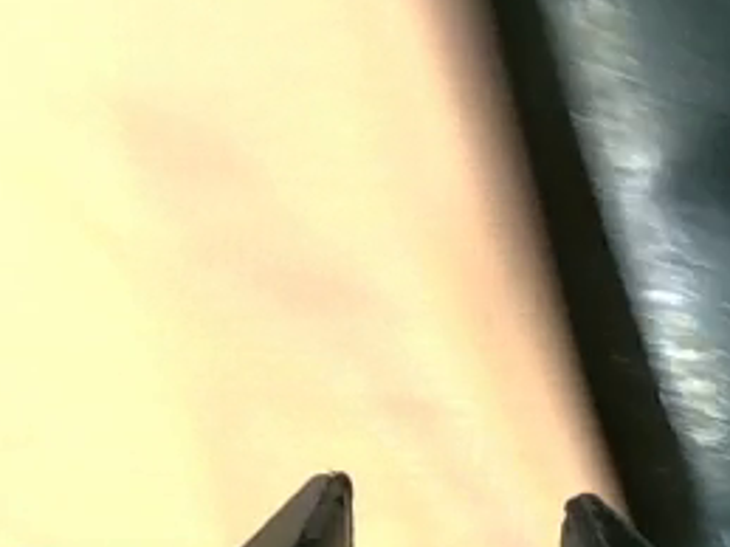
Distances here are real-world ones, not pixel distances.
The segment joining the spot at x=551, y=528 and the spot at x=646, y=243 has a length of 6.3 centimeters.
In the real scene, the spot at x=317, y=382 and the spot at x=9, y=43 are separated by 9.5 centimeters, point to point.
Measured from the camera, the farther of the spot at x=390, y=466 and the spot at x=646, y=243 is the spot at x=390, y=466.
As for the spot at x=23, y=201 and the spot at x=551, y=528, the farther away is the spot at x=23, y=201.
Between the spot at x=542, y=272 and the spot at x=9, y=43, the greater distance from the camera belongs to the spot at x=9, y=43.
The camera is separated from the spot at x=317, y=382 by 23.1 centimeters.
